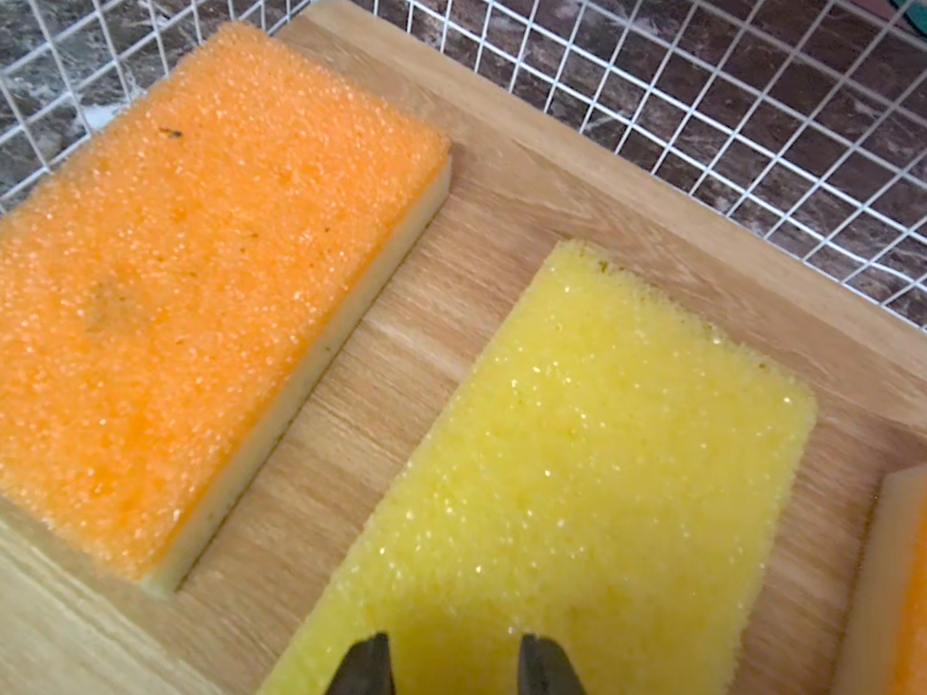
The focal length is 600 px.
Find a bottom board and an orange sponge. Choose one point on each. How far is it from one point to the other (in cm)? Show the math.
Bottom board: pixel (122, 674), depth ≈ 11.1 cm
Orange sponge: pixel (104, 364), depth ≈ 11.6 cm
Difference across the image ≈ 5.4 cm
Depth difference = 11.6 − 11.1 = 0.5 cm
Total distance = √(difference across the image² + depth difference²) = √(5.4² + 0.5²) = 5.4 cm
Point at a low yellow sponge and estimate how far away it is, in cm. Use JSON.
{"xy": [576, 515], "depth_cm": 11.5}
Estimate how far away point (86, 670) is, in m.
0.11
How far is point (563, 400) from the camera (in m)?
0.13
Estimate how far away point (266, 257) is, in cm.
13.2
